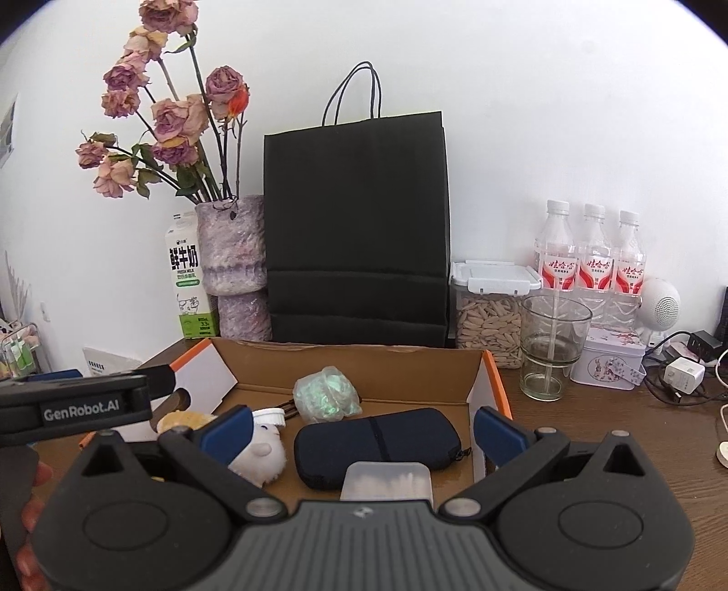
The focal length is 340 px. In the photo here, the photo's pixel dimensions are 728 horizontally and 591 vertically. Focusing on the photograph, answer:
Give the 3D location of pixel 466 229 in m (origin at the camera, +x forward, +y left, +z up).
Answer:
(0.481, -0.153, 0.150)

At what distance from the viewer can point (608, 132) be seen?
1.144 ft

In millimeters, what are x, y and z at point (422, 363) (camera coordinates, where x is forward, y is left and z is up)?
(352, -60, -37)

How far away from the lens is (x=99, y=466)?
6.1 cm

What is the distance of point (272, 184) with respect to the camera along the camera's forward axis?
427mm

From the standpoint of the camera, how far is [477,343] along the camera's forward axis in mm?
428

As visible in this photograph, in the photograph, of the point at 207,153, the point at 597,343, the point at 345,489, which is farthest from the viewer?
the point at 207,153

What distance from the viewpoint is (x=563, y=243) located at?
0.397m

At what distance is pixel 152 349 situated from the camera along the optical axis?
2.603 feet

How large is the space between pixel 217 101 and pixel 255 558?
1.501ft

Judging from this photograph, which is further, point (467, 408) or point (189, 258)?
point (189, 258)

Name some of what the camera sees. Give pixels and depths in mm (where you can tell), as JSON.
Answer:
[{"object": "white brush", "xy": [270, 415], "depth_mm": 327}, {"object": "black paper bag", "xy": [356, 227], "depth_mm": 415}, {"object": "clear plastic case", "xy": [387, 479]}, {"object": "tin", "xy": [609, 363], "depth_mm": 351}, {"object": "glass", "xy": [551, 348]}, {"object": "milk carton", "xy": [189, 284], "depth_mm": 542}]

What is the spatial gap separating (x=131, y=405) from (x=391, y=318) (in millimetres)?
351

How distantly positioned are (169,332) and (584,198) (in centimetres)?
90.9

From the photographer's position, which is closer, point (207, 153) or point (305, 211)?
point (305, 211)

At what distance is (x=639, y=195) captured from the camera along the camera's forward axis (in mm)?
367

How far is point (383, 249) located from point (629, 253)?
36.6 centimetres

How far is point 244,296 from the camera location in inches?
20.07
